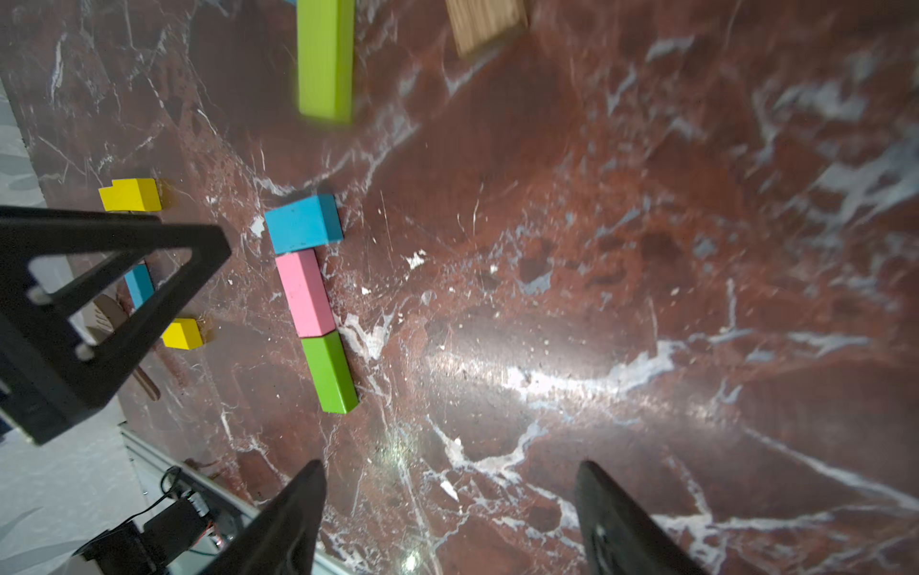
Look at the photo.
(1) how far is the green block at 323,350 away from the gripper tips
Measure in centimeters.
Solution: Approx. 17.8 centimeters
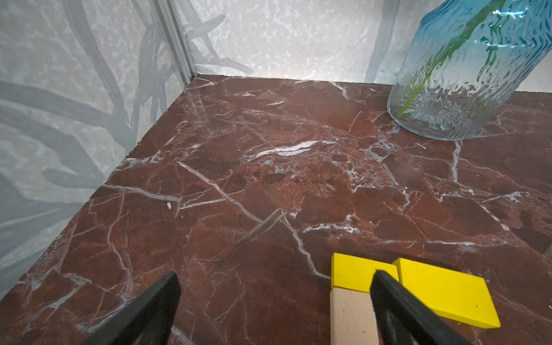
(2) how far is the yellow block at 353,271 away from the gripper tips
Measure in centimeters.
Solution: Approx. 9.2 centimeters
